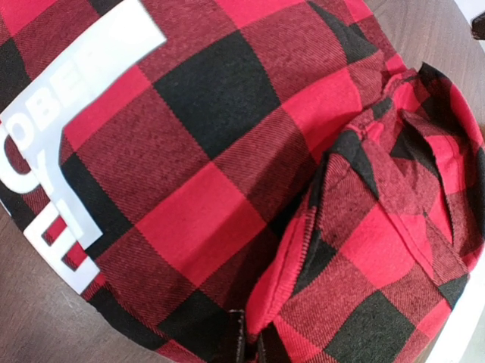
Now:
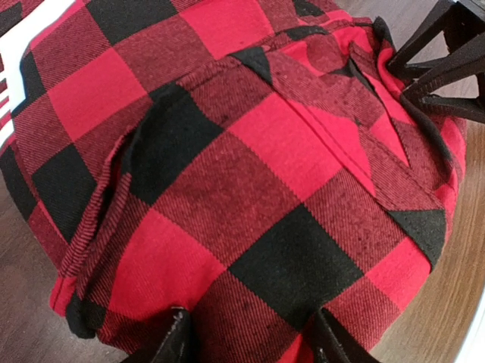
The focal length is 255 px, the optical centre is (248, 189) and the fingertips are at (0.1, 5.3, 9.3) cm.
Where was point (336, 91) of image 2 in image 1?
[408, 182]
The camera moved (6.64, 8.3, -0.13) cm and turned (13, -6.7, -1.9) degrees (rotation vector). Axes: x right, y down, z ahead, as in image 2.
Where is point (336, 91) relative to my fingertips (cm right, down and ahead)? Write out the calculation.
Same point in image 1: (408, 182)
Lens distortion: too large to triangulate
Depth ~ 11.6 cm
Right of the camera ~ 4.4 cm
Down from the camera ~ -4.9 cm
From the fingertips = (right, down, depth) - fingertips = (4.4, -4.9, 11.6) - (0.1, 5.3, 9.3) = (4.3, -10.2, 2.3) cm
If I closed now, would that point be between the fingertips? no
